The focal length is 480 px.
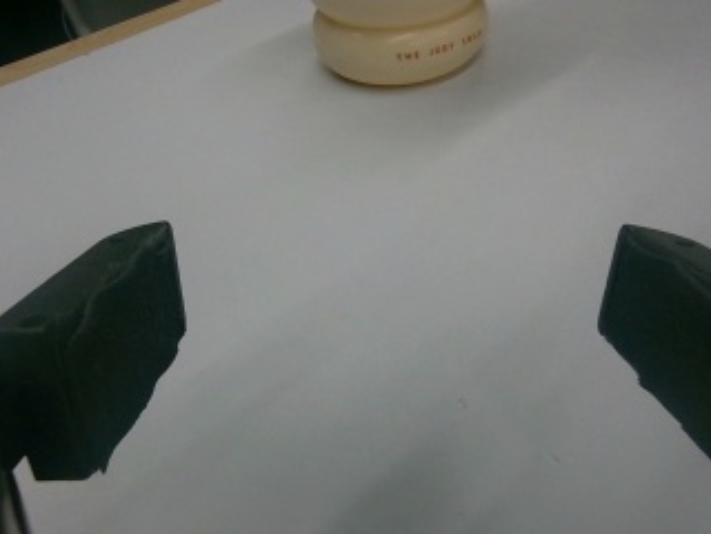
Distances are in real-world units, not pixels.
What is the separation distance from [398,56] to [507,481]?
0.686 ft

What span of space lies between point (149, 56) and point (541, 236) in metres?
0.304

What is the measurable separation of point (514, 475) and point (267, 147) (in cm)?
19.0

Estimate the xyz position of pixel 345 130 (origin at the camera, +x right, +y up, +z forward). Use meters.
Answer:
(-0.005, 0.072, 0.255)

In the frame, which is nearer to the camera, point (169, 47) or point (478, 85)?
point (478, 85)

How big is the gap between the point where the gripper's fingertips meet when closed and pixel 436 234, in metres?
0.090

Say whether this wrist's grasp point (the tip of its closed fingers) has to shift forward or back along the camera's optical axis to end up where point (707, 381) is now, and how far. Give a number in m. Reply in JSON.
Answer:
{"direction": "back", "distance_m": 0.039}

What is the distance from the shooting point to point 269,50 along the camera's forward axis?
1.080 ft

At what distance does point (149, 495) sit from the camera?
0.140 metres

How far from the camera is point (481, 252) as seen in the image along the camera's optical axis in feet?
0.618

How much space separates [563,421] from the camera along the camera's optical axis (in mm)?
142

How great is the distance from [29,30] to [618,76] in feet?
5.753

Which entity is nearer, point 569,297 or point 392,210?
point 569,297

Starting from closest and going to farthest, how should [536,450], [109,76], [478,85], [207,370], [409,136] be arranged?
[536,450] → [207,370] → [409,136] → [478,85] → [109,76]

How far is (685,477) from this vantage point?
128 mm

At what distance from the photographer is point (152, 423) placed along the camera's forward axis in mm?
156

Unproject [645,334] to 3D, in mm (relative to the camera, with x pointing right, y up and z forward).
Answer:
(50, -12, 83)

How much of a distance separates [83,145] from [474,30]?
22.8cm

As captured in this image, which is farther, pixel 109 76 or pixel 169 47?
pixel 169 47

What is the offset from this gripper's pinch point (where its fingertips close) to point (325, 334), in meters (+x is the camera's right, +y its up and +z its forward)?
(-0.021, -0.022, 0.060)

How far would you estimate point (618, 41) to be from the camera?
0.939ft

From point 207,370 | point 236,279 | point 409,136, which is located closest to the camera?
point 207,370

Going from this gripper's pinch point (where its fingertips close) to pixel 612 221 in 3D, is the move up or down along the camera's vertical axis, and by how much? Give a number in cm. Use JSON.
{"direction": "up", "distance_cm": 2.0}

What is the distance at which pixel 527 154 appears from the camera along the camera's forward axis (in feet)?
0.737

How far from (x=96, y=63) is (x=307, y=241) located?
10.26 inches

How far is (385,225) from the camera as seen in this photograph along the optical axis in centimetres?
20.4

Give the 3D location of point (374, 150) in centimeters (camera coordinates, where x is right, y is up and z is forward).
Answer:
(0.9, 5.8, 24.0)
